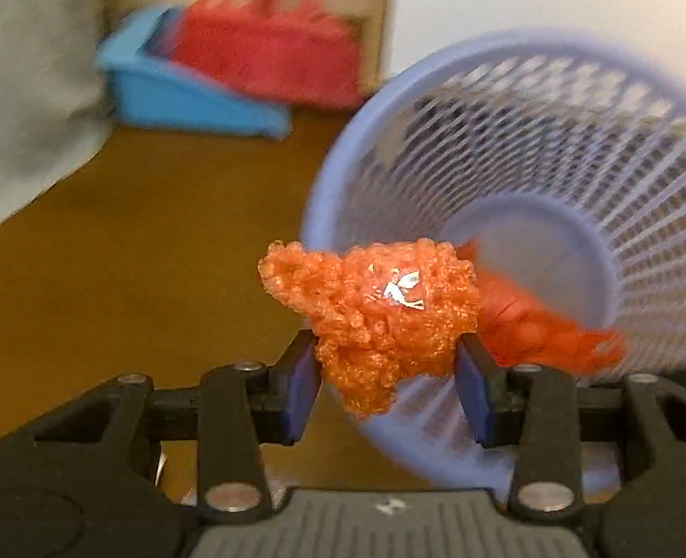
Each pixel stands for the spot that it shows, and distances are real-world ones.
Going straight from the point at column 166, row 81 to the point at column 206, row 280 covers 264 mm.
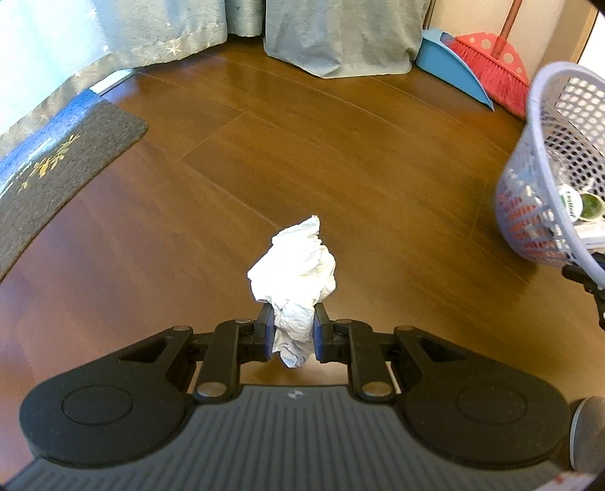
Going straight from the point at column 192, row 299 to the point at column 325, row 404 covers 244 mm.
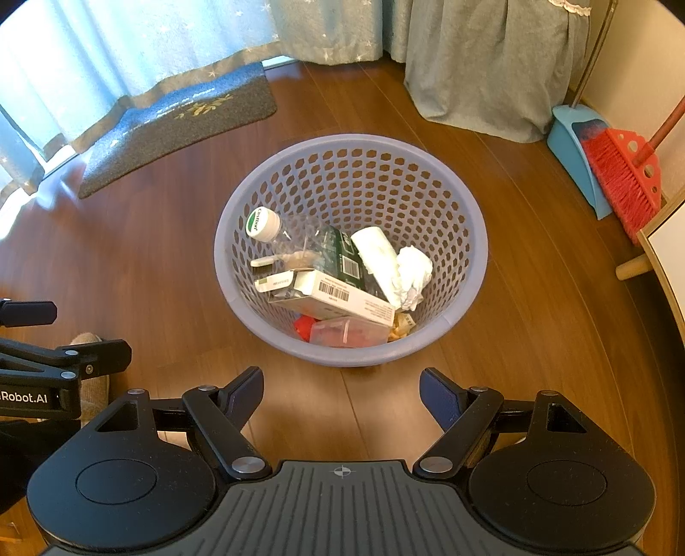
Going straight from the point at column 456, row 221 to the point at column 169, row 70 covers 865 mm.
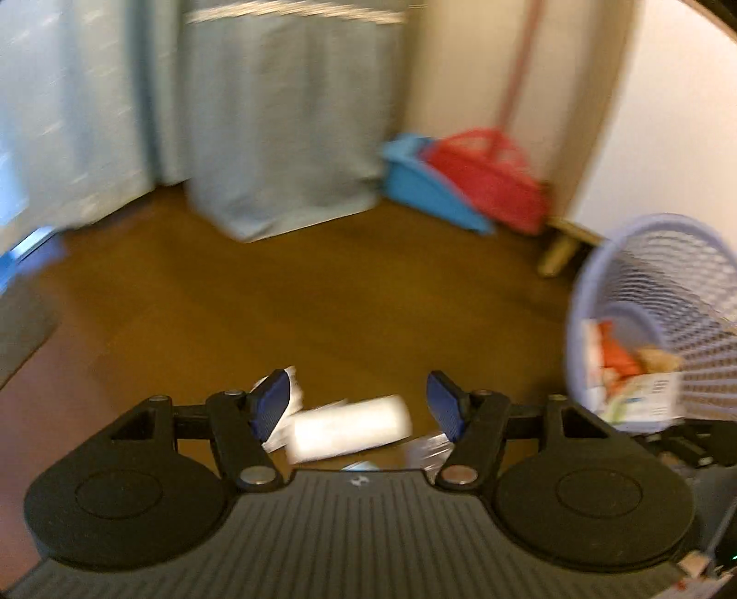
Going straight from the point at column 385, row 449 to the point at column 348, row 445 covers 44 mm.
